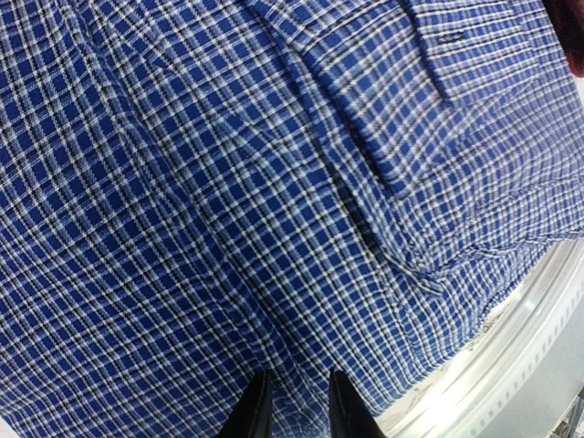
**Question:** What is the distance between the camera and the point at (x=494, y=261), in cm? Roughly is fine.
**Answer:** 12

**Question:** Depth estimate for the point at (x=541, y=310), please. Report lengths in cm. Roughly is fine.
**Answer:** 17

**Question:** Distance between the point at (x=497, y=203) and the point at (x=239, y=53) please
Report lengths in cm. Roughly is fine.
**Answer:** 11

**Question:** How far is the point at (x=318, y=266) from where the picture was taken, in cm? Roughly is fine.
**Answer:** 10

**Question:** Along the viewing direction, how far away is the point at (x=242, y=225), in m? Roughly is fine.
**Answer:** 0.09

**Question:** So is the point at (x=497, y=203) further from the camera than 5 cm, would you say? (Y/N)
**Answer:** Y

